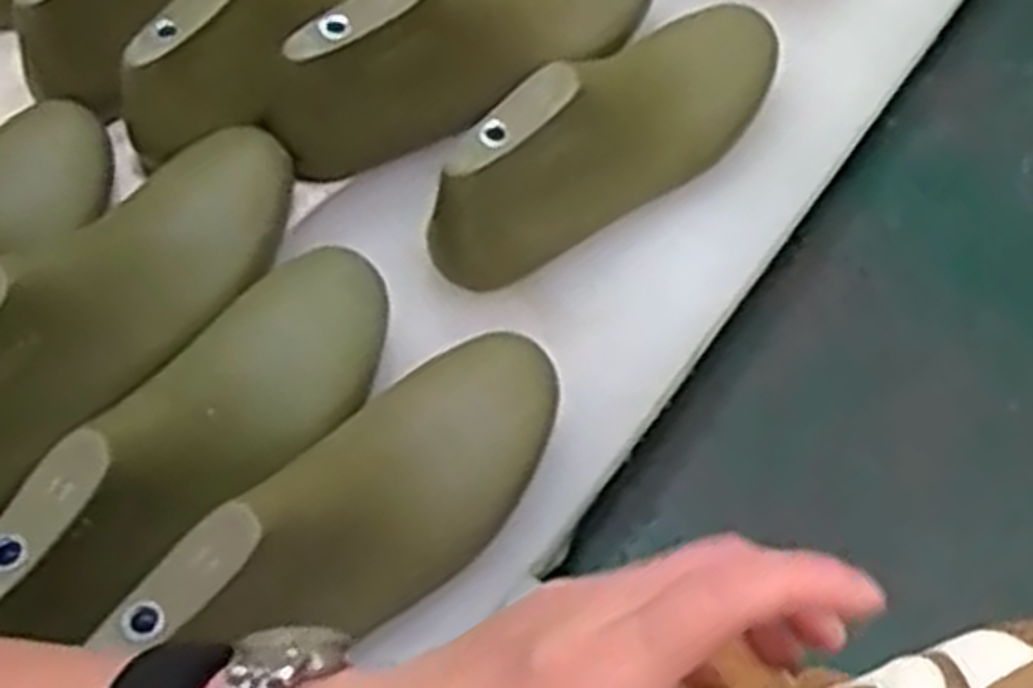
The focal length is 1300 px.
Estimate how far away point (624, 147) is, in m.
0.71
